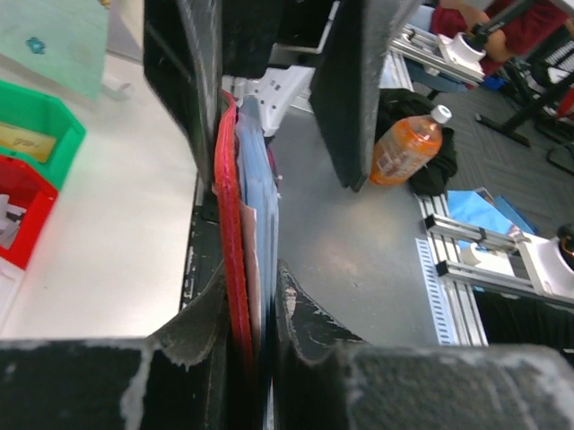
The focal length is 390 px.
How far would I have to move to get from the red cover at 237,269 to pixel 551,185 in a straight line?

3.984 m

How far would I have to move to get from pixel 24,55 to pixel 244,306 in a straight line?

0.649 m

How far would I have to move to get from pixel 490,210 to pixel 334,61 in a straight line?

2.383 m

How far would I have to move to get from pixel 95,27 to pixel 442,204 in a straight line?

0.800 m

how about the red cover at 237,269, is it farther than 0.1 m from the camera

no

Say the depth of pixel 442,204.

0.946 m

